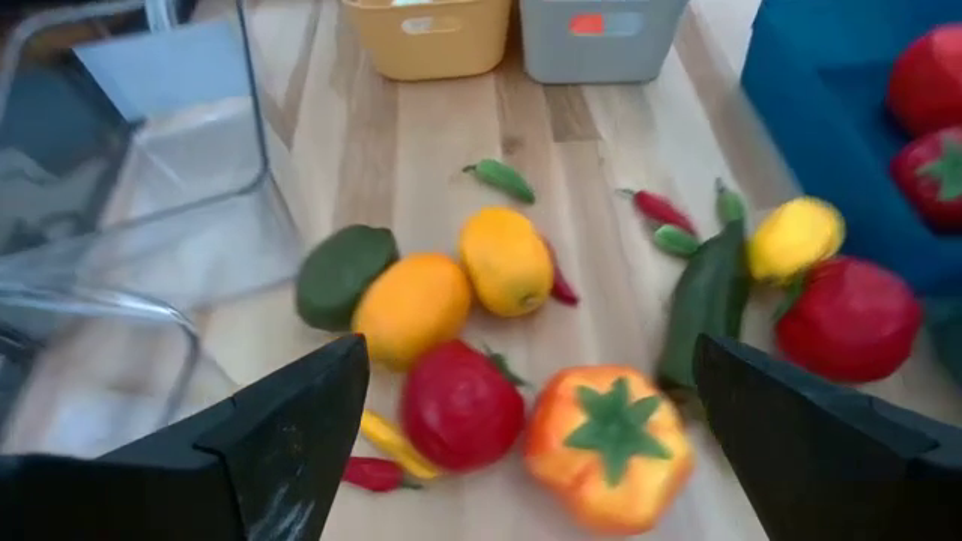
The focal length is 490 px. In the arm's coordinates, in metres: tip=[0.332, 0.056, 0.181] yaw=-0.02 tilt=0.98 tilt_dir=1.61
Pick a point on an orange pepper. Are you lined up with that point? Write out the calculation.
Orange pepper: pixel (609, 429)
Going straight down, the gripper lands at: (536, 510)
Error right in the image: about 0.035 m
Error up in the image: about 0.024 m
Image right, in the arm's axes = (cos(yaw), sin(yaw)) = (cos(-0.02), sin(-0.02)) = (1.000, -0.020)
Image up, in the arm's axes = (-sin(yaw), cos(yaw)) = (0.020, 1.000)
Move = error right * image right + error up * image up = 0.035 * (1.000, -0.020) + 0.024 * (0.020, 1.000) = (0.035, 0.023) m
Target = tip + move = (0.332, 0.056) + (0.035, 0.023) = (0.367, 0.079) m
Length of the move = sqrt(0.035^2 + 0.023^2) = 0.042 m
Lined up (within 0.02 m)? 0.042 >= 0.02, so no
